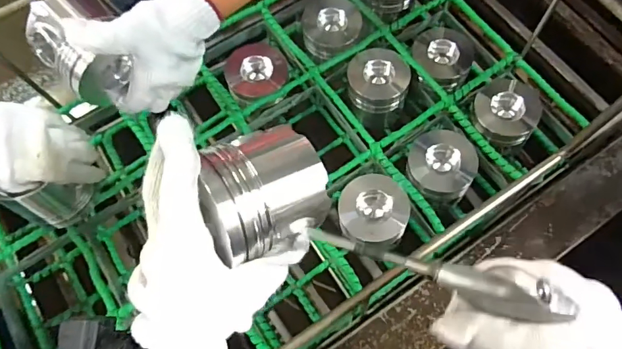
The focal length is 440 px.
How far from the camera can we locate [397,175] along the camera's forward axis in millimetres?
582

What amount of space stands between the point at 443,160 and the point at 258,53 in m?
0.319

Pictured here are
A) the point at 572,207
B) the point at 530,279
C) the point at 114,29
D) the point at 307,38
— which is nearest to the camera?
the point at 530,279

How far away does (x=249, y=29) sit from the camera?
74.3 cm

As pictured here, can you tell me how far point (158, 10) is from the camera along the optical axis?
0.463m

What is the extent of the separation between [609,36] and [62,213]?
890 millimetres

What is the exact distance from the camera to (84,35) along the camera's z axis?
446mm

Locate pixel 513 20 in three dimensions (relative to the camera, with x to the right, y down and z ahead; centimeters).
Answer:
(38.1, -29.1, 79.6)

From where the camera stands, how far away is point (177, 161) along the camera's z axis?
0.964 feet

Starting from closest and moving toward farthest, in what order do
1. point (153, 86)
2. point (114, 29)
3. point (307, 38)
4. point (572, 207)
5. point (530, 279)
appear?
point (530, 279) → point (114, 29) → point (153, 86) → point (572, 207) → point (307, 38)

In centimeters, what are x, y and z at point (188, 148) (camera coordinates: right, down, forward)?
(-8.0, -1.7, 29.6)

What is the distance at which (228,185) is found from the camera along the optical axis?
0.305 m

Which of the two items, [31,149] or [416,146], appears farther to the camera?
[416,146]

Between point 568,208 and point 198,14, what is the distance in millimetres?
543

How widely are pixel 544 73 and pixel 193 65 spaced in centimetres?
60.9

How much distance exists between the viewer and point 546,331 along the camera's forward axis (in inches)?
9.75

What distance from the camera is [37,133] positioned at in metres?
0.505

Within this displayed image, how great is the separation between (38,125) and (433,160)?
48.0 cm

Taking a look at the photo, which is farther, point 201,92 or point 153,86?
point 201,92

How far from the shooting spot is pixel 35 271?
689mm

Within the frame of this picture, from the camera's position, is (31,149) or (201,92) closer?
(31,149)

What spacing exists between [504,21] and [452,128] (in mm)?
303

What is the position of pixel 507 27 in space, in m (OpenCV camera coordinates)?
(0.371, -0.278, 0.800)
